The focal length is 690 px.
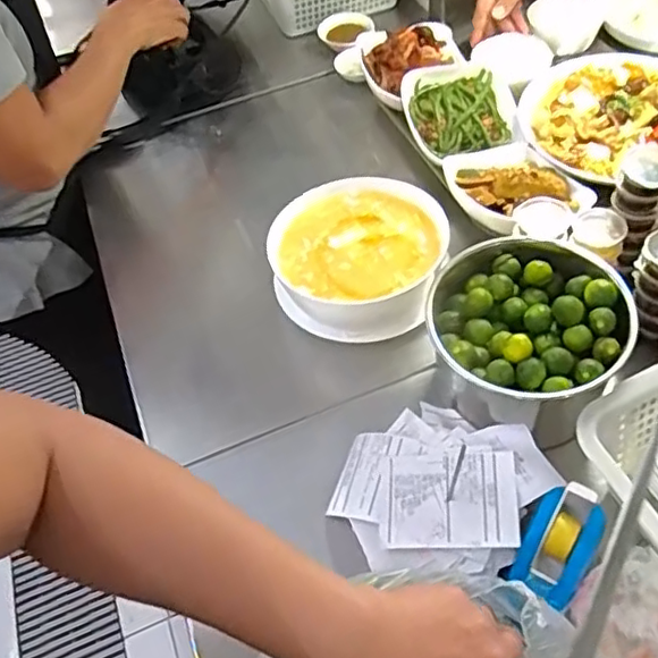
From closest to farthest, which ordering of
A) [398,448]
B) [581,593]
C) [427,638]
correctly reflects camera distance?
[427,638] < [581,593] < [398,448]

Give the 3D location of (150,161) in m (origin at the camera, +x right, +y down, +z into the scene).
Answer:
(-0.261, -0.245, 1.017)

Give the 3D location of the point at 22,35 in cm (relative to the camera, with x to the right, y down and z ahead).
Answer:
(-35.5, -34.0, 81.1)

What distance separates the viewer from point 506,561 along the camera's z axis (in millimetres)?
547

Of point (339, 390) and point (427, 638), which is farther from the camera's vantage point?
point (339, 390)

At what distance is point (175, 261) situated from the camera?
102.0 centimetres

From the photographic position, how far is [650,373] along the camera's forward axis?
0.556 meters

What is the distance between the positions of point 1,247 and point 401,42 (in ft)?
1.959

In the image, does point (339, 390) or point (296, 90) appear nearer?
point (339, 390)

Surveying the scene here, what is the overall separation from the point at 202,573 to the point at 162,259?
68.5 cm

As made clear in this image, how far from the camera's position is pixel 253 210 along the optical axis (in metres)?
1.014

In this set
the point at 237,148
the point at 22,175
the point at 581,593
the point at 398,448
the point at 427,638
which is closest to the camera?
the point at 427,638

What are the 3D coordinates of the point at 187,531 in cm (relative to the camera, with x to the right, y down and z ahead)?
(-8.0, 11.6, 39.9)

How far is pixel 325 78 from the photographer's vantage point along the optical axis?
103.5cm

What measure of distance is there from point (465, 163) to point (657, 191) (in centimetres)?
23.6

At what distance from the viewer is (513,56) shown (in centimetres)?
90.8

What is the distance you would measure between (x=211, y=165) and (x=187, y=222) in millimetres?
97

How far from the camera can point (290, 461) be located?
0.664 metres

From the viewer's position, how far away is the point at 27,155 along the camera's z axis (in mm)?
758

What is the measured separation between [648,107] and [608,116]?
2.10 inches

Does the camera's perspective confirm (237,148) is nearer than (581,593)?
No

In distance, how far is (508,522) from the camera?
0.545m

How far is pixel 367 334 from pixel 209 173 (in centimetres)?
46.1
